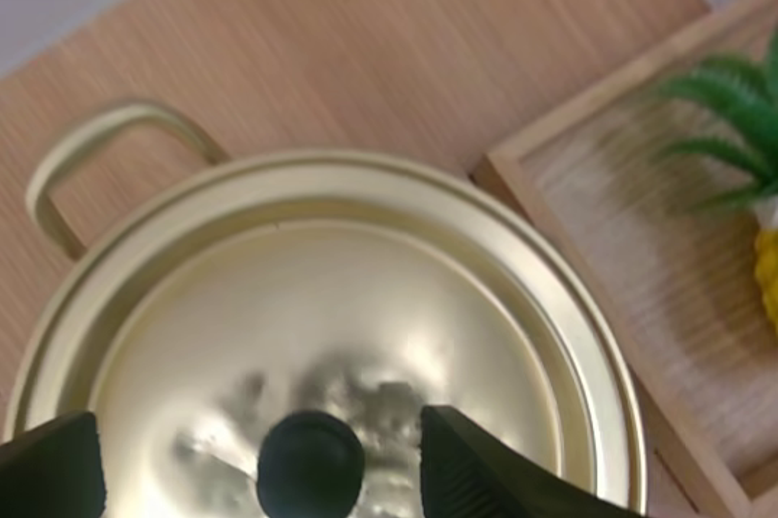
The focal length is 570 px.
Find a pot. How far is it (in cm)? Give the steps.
Pixel: (349, 285)
Endpoints: (18, 381), (629, 381)
Span in pixels = 629 − 18 = 611 px
True span ≈ 16.5 cm
Depth = focal length × true span / span in pixels = 570 × 16.5 / 611 = 15.4 cm
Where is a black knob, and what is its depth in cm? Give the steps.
Pixel: (310, 460)
Endpoints: (258, 473), (363, 473)
Span in pixels = 363 − 258 = 105 px
True span ≈ 2.4 cm
Depth = focal length × true span / span in pixels = 570 × 2.4 / 105 = 13.0 cm
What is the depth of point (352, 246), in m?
0.158
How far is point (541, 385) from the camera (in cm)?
15.4
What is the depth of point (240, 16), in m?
0.245
